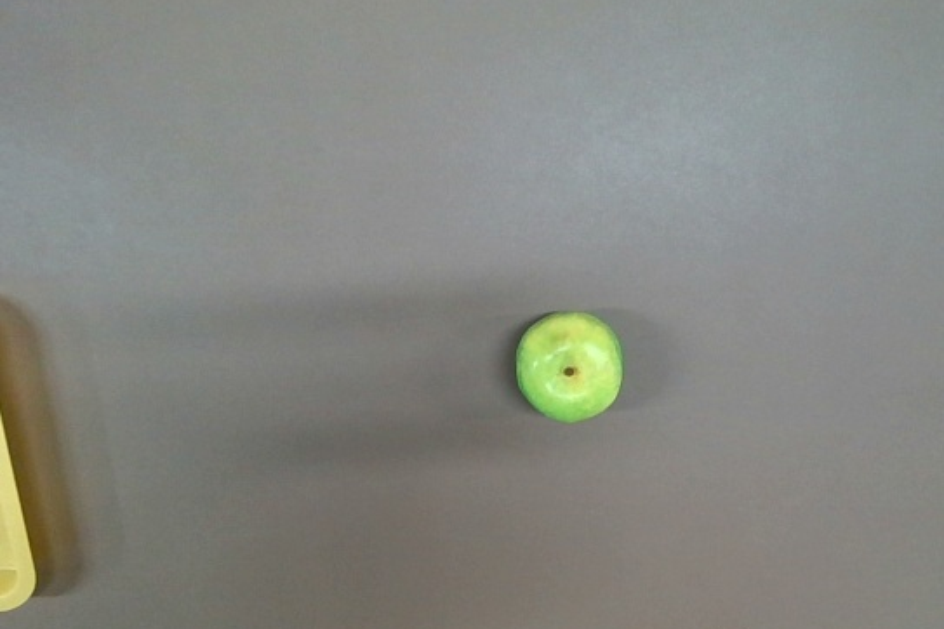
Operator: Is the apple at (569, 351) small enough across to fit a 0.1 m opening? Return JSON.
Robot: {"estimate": true}
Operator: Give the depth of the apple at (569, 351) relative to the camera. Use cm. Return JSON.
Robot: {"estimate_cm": 47.5}
